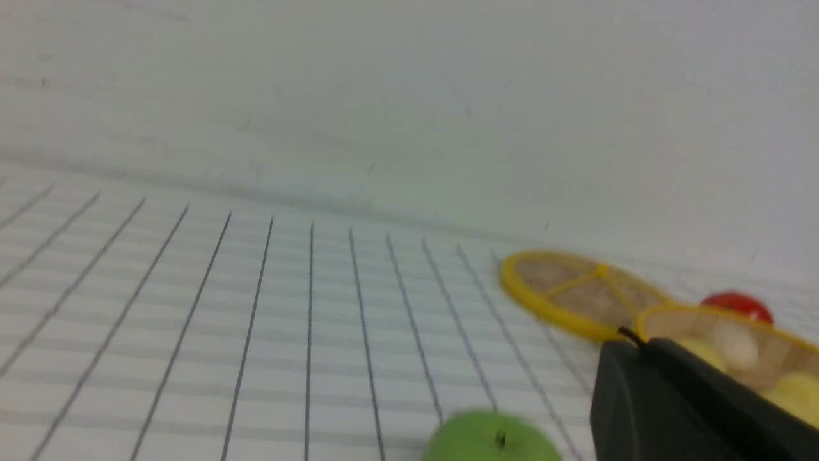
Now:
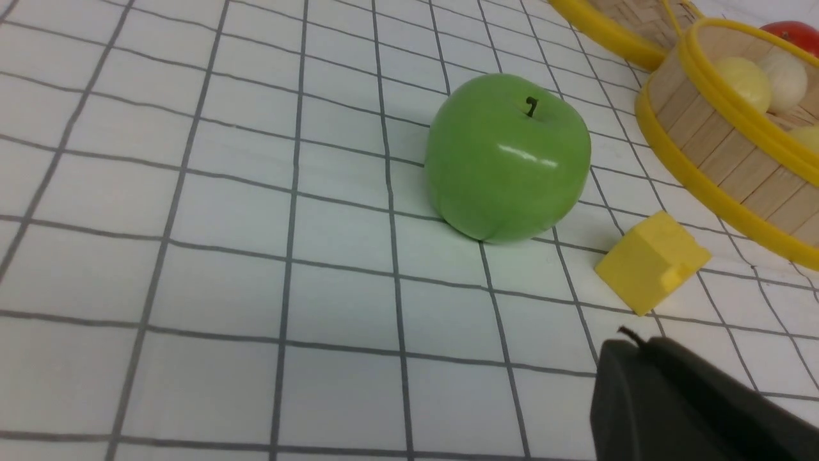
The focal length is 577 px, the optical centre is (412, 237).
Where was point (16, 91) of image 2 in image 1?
out of view
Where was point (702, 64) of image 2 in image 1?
hidden
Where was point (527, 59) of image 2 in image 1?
[505, 362]
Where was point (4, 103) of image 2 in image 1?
out of view
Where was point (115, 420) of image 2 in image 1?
out of view
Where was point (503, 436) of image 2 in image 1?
out of view
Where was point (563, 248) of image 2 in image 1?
out of view
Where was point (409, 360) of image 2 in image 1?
out of view
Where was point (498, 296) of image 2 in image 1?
out of view
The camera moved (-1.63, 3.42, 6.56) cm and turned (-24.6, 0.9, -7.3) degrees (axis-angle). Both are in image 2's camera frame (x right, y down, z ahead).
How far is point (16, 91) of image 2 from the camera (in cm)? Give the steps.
Match in image 1: out of view, so can't triangulate
Estimated depth ≈ 24.4 cm
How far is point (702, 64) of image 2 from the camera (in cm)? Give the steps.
Match in image 1: hidden, so can't triangulate
Estimated depth ≈ 39.0 cm
